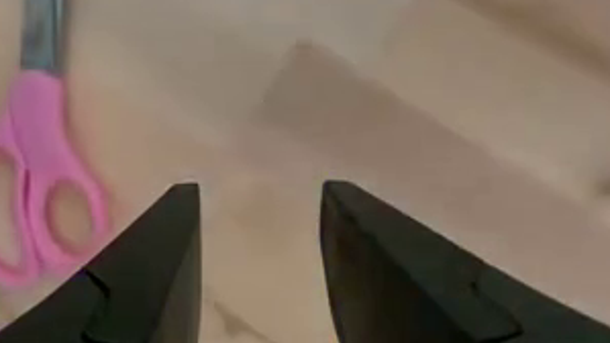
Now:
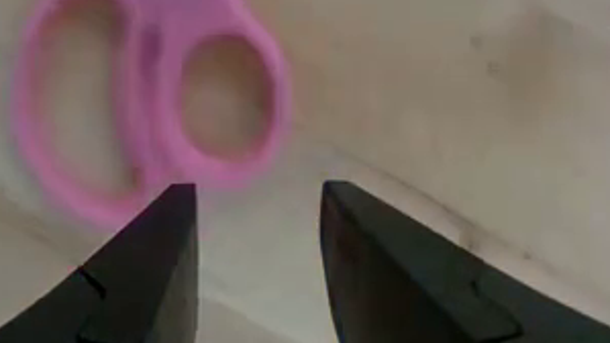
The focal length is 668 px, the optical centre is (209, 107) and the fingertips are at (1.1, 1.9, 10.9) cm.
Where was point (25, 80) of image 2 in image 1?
out of view
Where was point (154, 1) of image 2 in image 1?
[28, 156]
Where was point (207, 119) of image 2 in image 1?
[69, 230]
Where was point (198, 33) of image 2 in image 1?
[54, 177]
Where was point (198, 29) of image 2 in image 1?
[54, 175]
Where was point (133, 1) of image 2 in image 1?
[19, 156]
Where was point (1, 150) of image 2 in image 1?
out of view
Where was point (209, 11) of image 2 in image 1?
[58, 165]
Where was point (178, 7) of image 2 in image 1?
[41, 161]
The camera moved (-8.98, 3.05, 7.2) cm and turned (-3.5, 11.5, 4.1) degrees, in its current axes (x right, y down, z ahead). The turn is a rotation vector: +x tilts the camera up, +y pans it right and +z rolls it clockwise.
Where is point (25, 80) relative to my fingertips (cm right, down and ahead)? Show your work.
In image 1: out of view, so can't triangulate
Estimated depth ≈ 14.3 cm
Right of the camera = (x − centre x) × depth ÷ focal length = (25 − 209) × 14.3 ÷ 668 = -3.9 cm
Down from the camera = (y − centre y) × depth ÷ focal length = (80 − 107) × 14.3 ÷ 668 = -0.6 cm
Offset = (right, down, depth) − fingertips = (-3.9, -0.6, 14.3) − (1.1, 1.9, 10.9) = (-5.0, -2.5, 3.4) cm
Between the fingers? no
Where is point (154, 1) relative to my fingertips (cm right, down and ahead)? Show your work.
In image 1: (28, 156)
Lens distortion: small
With the camera's turn undone = (28, 156) rotated by (3.5, -11.5, -4.1) degrees = (-122, 136)
Parallax in x = -122 − 154 = -276 px
Pixels from centre = -122 − 209 = -331 px
Depth = (focal length × move right − pixels from centre × move ahead) ÷ parallax = (668 × (-8.98) − (-331) × 7.2) ÷ (-276) = (-5998.64 − (-2383.2)) ÷ (-276) = -3615.44 ÷ (-276) = 13.1 cm
Right of the camera = (x − centre x) × depth ÷ focal length = (154 − 209) × 13.1 ÷ 668 = -1.1 cm
Down from the camera = (y − centre y) × depth ÷ focal length = (1 − 107) × 13.1 ÷ 668 = -2.1 cm
Offset = (right, down, depth) − fingertips = (-1.1, -2.1, 13.1) − (1.1, 1.9, 10.9) = (-2.2, -4.0, 2.2) cm
Between the fingers? no
